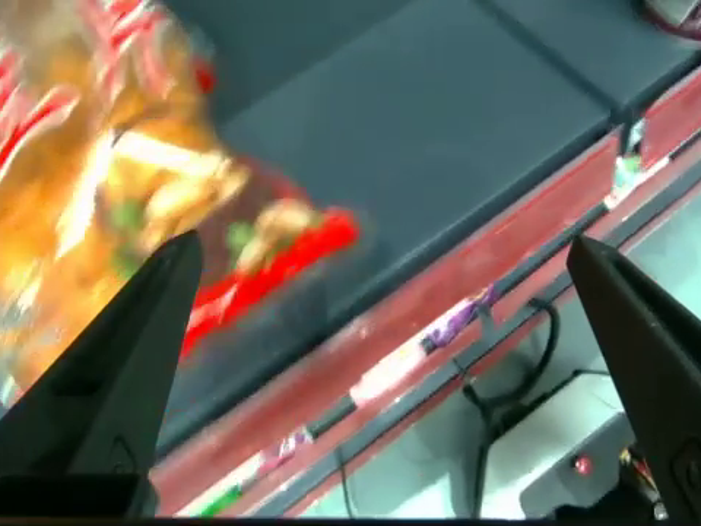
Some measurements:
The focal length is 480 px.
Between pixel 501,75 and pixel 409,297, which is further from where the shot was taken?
pixel 501,75
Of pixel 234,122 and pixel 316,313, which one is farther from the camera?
pixel 234,122
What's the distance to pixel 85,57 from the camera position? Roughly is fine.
185 millimetres
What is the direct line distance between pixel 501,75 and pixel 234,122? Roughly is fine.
155 millimetres
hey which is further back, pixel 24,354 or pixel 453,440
pixel 453,440
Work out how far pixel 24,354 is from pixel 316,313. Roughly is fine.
126 millimetres
